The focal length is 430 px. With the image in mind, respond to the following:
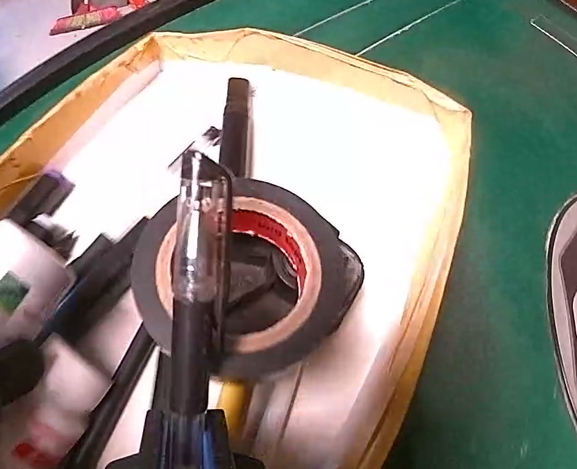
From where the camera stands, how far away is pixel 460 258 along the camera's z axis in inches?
7.71

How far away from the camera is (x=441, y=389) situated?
0.161 meters

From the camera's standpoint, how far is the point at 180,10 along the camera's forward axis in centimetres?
29.7

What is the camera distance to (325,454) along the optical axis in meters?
0.139

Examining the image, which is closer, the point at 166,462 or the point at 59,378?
the point at 166,462

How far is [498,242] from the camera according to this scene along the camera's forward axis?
0.203m

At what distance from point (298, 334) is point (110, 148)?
15.7 cm

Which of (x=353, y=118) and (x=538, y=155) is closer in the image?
(x=353, y=118)

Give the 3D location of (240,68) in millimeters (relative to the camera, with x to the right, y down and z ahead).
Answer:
(-22, -93, 225)

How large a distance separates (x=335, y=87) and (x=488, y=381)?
0.502 feet

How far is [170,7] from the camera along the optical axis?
0.291 meters

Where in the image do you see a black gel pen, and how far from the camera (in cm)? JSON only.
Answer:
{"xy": [195, 288], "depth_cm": 9.4}

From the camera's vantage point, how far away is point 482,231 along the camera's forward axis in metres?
0.206

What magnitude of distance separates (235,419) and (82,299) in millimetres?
80

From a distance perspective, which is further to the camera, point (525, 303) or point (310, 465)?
point (525, 303)

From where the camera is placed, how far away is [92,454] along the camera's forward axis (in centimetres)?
12.7

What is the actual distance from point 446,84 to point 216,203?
237 millimetres

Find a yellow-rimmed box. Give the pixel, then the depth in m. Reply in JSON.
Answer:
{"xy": [459, 135], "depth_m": 0.181}

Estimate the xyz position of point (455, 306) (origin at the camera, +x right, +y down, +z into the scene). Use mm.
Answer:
(77, 29, 182)
